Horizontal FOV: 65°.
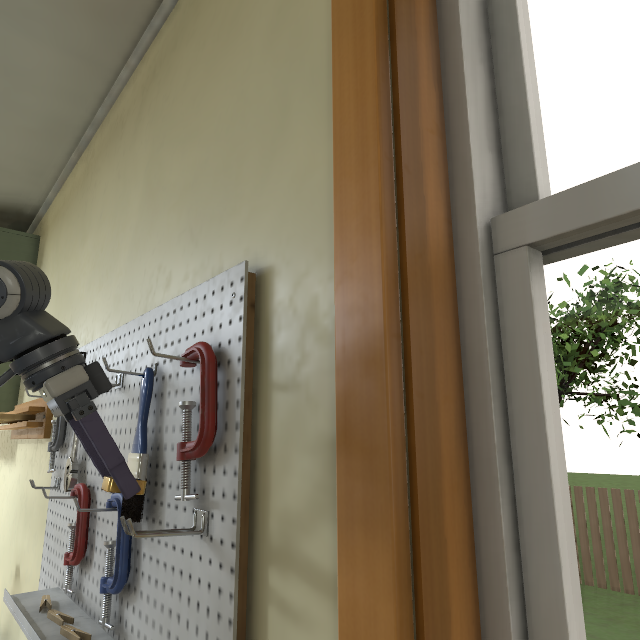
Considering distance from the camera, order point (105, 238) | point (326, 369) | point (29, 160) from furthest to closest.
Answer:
point (29, 160) → point (105, 238) → point (326, 369)

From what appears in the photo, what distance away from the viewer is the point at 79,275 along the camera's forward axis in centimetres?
139.8

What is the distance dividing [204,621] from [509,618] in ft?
1.140

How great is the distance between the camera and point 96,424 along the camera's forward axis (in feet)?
1.694

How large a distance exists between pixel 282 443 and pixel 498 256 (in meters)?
0.291

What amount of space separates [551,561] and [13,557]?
5.580ft

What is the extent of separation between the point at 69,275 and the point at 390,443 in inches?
54.88

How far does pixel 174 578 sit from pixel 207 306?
0.353m

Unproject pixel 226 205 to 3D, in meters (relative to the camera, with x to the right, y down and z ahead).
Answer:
(-0.137, -0.168, 0.728)

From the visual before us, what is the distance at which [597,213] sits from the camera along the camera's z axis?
39.9cm

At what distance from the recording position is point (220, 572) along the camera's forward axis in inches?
21.78

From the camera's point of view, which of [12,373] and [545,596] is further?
[12,373]

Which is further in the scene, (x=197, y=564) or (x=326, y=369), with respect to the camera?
(x=197, y=564)

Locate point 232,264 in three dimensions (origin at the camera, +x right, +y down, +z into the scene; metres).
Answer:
(-0.121, -0.077, 0.686)

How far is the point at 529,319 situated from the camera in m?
0.430

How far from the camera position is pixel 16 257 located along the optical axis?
1.978 metres

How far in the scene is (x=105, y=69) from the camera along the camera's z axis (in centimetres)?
127.8

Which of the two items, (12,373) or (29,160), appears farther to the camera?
(29,160)

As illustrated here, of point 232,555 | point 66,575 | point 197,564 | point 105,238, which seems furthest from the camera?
point 105,238

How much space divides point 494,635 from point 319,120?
0.529 m

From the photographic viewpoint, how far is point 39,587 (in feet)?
3.788

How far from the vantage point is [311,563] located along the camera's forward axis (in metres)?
0.471

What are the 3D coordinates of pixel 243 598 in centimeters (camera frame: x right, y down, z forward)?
(-8.3, 30.3, 54.2)
